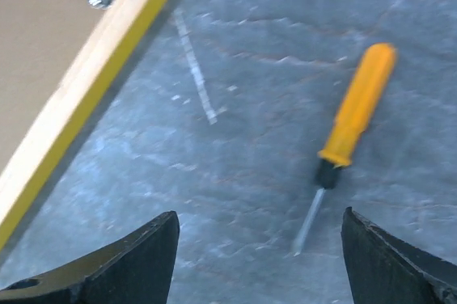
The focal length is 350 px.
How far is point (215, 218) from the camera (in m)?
0.228
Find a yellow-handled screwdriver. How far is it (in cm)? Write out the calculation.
Position in the image: (370, 78)
Edges: (292, 251), (387, 43)
Span in pixels = √((387 − 292)² + (251 − 43)²) = 229 px
Physical span ≈ 13.9 cm
Distance = focal length × physical span / span in pixels = 350 × 13.9 / 229 = 21.2 cm
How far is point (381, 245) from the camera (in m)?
0.102
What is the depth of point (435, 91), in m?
0.215
